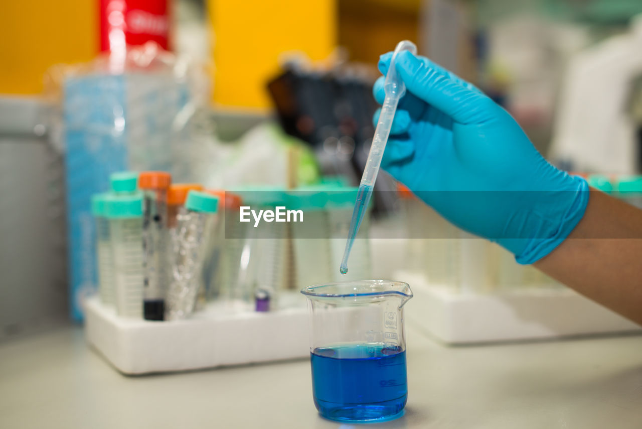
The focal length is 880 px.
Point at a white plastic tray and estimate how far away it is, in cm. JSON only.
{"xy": [195, 339], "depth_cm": 64.1}
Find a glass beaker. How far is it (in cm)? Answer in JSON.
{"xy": [359, 349], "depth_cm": 53.6}
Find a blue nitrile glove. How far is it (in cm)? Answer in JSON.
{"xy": [476, 163], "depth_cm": 62.7}
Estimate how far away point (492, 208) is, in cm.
63.4
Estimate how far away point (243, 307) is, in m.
0.673
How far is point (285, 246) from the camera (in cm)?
68.7
